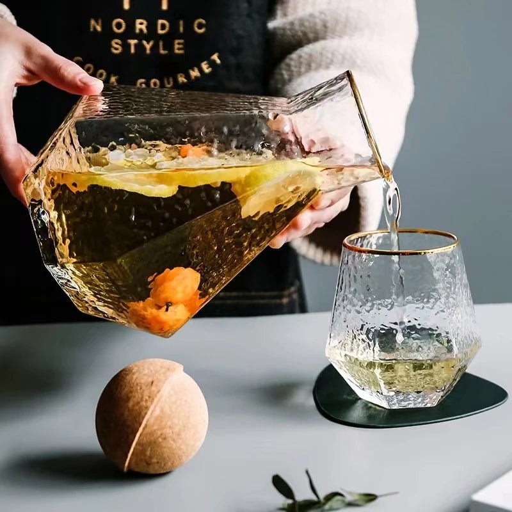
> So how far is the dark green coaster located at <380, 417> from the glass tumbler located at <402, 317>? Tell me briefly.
Around 5.9 cm, point to point.
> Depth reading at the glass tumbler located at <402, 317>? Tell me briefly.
That's 73.3 cm.
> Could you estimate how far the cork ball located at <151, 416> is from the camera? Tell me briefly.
65.4 cm from the camera.
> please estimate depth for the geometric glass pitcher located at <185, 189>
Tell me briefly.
Roughly 66.4 cm.
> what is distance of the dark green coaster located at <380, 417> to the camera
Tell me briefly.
Its depth is about 72.7 cm.
